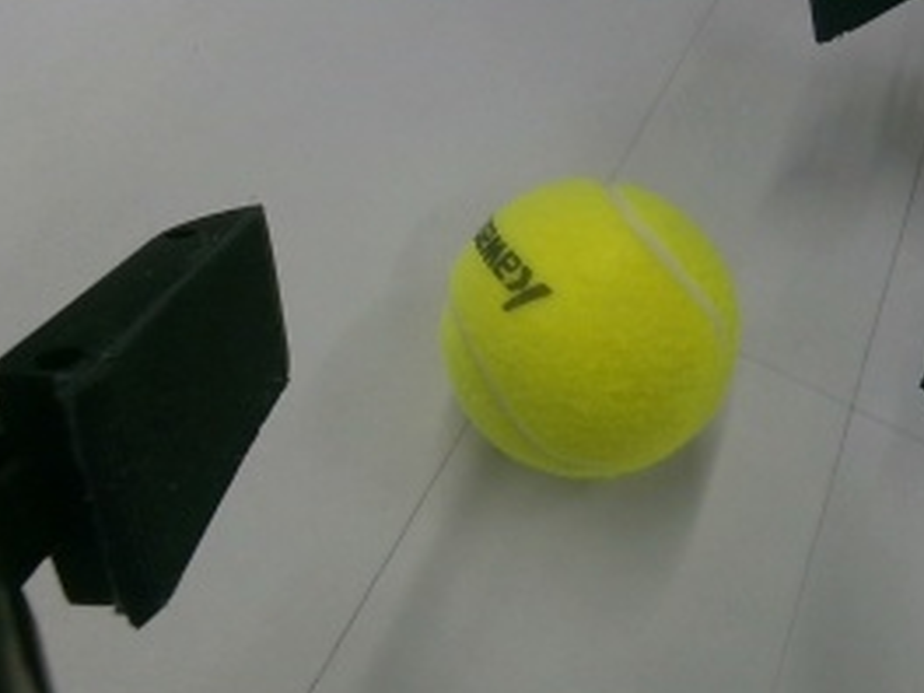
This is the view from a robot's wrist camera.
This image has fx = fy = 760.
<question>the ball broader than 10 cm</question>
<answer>No</answer>
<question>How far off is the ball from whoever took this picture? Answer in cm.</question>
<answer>Roughly 14.4 cm</answer>
